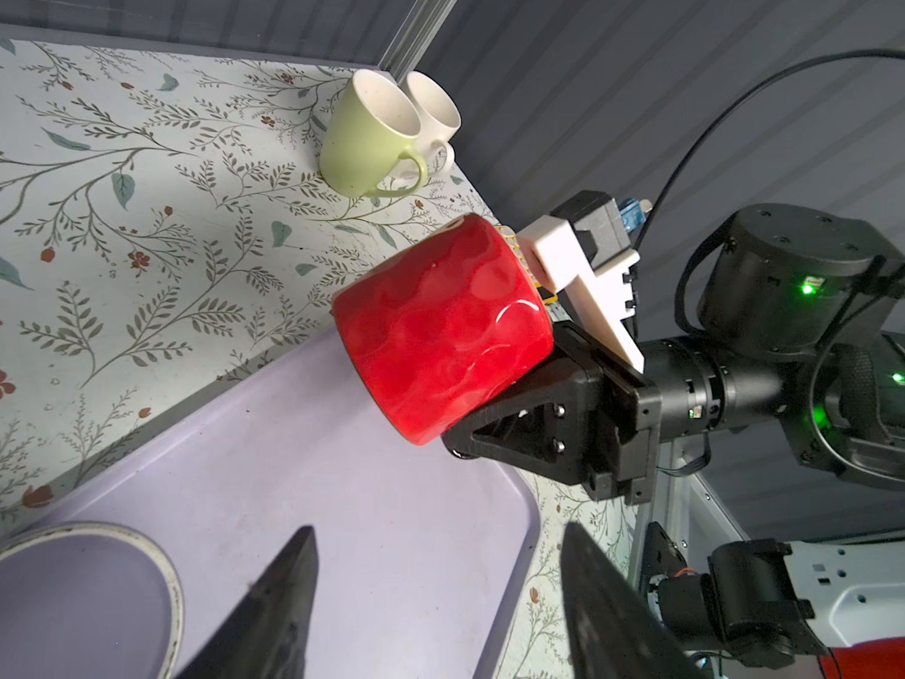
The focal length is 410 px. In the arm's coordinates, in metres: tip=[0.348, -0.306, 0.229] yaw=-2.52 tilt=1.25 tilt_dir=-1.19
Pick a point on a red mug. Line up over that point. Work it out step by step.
Red mug: pixel (441, 332)
Where the gripper would land: (208, 635)
Offset right in the image ≈ 0.025 m
Offset up in the image ≈ 0.088 m
Image right, in the arm's axes = (cos(yaw), sin(yaw)) = (cos(-2.52), sin(-2.52)) = (-0.813, -0.582)
Image up, in the arm's axes = (-sin(yaw), cos(yaw)) = (0.582, -0.813)
Move = offset right × image right + offset up × image up = 0.025 × (-0.813, -0.582) + 0.088 × (0.582, -0.813) = (0.031, -0.086) m
Target = tip + move = (0.348, -0.306) + (0.031, -0.086) = (0.379, -0.392) m
Distance to move = √(0.031² + (-0.086)²) = 0.091 m
Lined up before moving (within 0.02 m)? 0.091 ≥ 0.02, so no
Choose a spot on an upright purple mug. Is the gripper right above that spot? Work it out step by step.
Upright purple mug: pixel (40, 600)
Where the gripper would land: (208, 635)
Offset right in the image ≈ -0.072 m
Offset up in the image ≈ 0.000 m
Image right, in the arm's axes = (cos(yaw), sin(yaw)) = (cos(-2.52), sin(-2.52)) = (-0.813, -0.582)
Image up, in the arm's axes = (-sin(yaw), cos(yaw)) = (0.582, -0.813)
Move = offset right × image right + offset up × image up = -0.072 × (-0.813, -0.582) + 0.000 × (0.582, -0.813) = (0.059, 0.042) m
Target = tip + move = (0.348, -0.306) + (0.059, 0.042) = (0.407, -0.264) m
Distance to move = √(0.059² + 0.042²) = 0.072 m
Lined up (within 0.02 m)? 0.072 ≥ 0.02, so no
